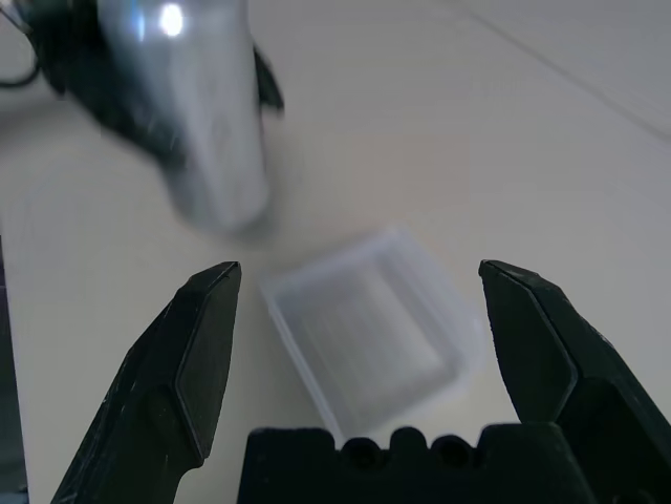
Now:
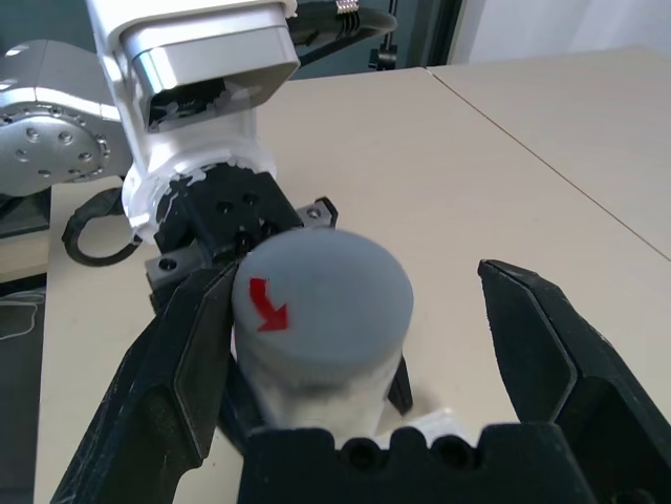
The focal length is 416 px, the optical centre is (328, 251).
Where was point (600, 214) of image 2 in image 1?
[536, 68]
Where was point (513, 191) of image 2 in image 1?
[451, 57]
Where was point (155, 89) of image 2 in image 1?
out of view
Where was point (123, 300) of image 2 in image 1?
[66, 182]
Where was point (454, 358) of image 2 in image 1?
[382, 197]
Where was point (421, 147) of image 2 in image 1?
[361, 27]
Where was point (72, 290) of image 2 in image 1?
[16, 179]
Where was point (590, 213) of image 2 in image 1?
[527, 68]
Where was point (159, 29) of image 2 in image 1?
out of view
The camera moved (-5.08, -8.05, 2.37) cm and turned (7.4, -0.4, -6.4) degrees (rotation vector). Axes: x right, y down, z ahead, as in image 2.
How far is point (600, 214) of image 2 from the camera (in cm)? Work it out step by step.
Same point in image 1: (536, 68)
Lens distortion: small
With the camera's turn undone = (536, 68) rotated by (-7.4, 0.4, 6.4) degrees = (546, 151)
Parallax in y = 151 - 214 = -63 px
Pixels from centre = 151 - 251 = -100 px
Depth = (focal length * move down - pixels from centre * move ahead) / parallax = (416 * (-8.05) - (-100) * 2.37) / (-63) = (-3348.8 - (-237)) / (-63) = -3111.8 / (-63) = 49.4 cm
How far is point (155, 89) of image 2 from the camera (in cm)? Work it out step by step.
Same point in image 1: out of view, so can't triangulate
Depth by eye ~ 11.9 cm
